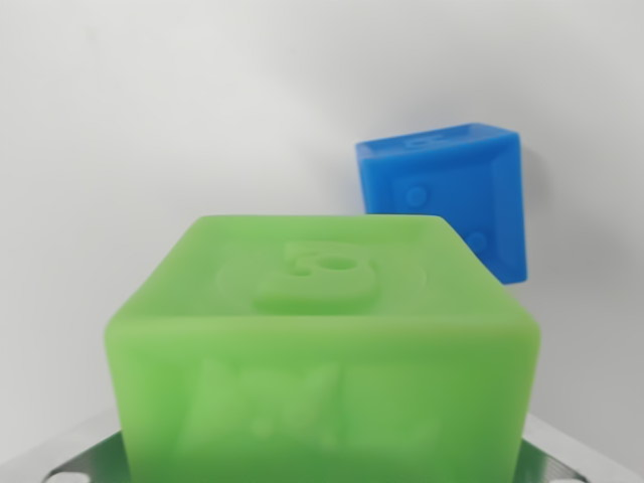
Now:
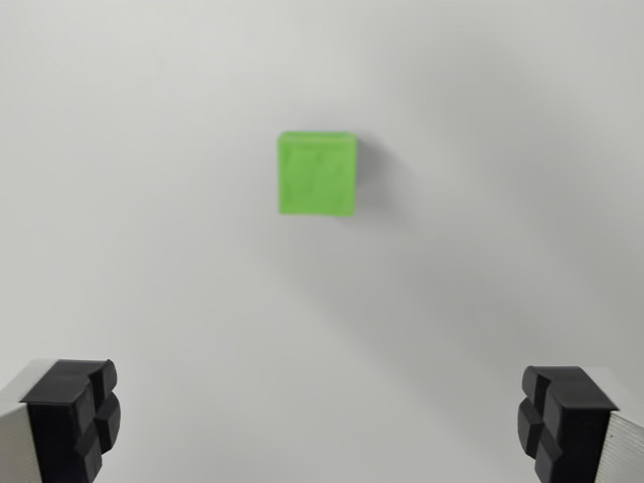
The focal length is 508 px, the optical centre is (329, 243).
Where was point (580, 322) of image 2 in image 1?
out of view
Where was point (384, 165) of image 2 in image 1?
[557, 180]
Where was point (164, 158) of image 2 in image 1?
[120, 216]
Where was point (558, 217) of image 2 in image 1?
out of view
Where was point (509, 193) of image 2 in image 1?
out of view
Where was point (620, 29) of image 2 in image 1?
out of view
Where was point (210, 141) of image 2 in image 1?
[205, 173]
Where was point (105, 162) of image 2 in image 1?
[8, 237]
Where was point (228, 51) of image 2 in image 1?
out of view
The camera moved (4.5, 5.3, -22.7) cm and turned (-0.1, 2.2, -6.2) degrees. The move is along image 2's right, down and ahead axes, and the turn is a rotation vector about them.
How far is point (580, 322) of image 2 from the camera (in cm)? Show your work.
Match in image 1: out of view, so can't triangulate
Estimated depth ~ 50.1 cm
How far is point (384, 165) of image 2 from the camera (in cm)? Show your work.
Match in image 1: (557, 180)
Lens distortion: small
Without the rotation = (557, 180) rotated by (0.1, -2.2, 6.2) degrees = (539, 204)
Parallax in x = 539 - 384 = 155 px
Pixels from centre = 539 - 329 = 210 px
Depth = (focal length * move right - pixels from centre * move ahead) / parallax = (508 * 4.5 - 210 * (-22.7)) / 155 = (2286 - (-4767)) / 155 = 7053 / 155 = 45.5 cm
